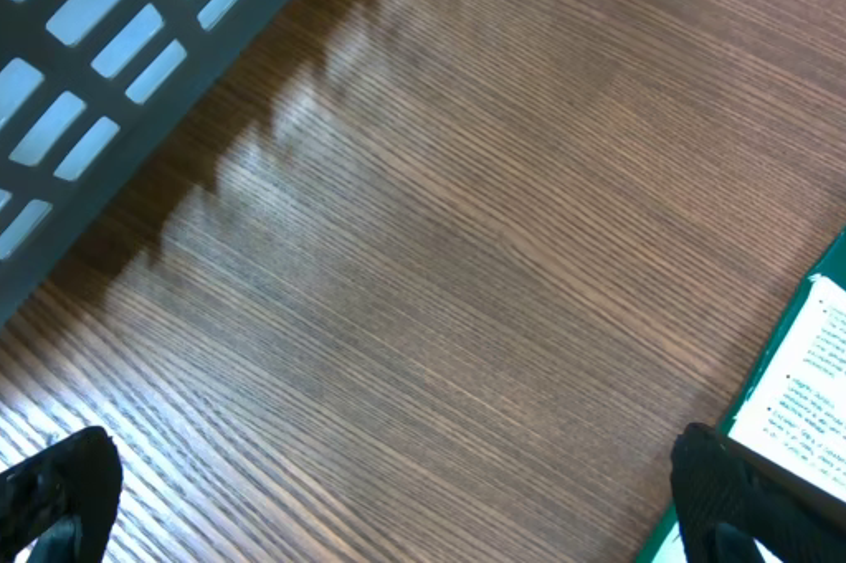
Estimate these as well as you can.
From the fingertips, how far forward (along the gripper axis) is the packet at 830,406, in inches? Return JSON. Answer: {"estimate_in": 3.5}
Is the packet at 830,406 on the gripper's right or left side? Return JSON. Answer: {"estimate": "right"}
